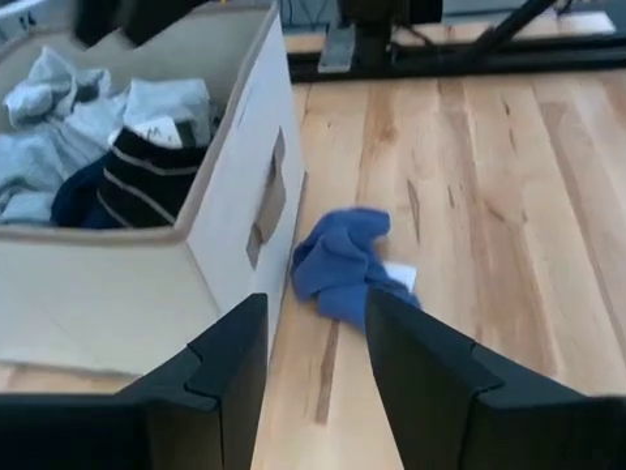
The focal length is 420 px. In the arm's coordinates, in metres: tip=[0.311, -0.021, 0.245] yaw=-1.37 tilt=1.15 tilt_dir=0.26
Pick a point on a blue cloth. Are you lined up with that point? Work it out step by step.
Blue cloth: at (344, 266)
Going straight down, the gripper lands: below the picture
Error right in the picture: about 0.021 m
Error up in the picture: about 0.206 m
Picture right, in the arm's axes = (cos(yaw), sin(yaw)) = (cos(-1.37), sin(-1.37)) = (0.199, -0.980)
Picture up, in the arm's axes = (-sin(yaw), cos(yaw)) = (0.980, 0.199)
Move = error right * picture right + error up * picture up = 0.021 * (0.199, -0.980) + 0.206 * (0.980, 0.199) = (0.206, 0.020) m
Goal = tip + move = (0.311, -0.021) + (0.206, 0.020) = (0.517, -0.001) m
Length of the move = sqrt(0.206^2 + 0.020^2) = 0.207 m
Lined up (within 0.02 m)? 0.207 >= 0.02, so no
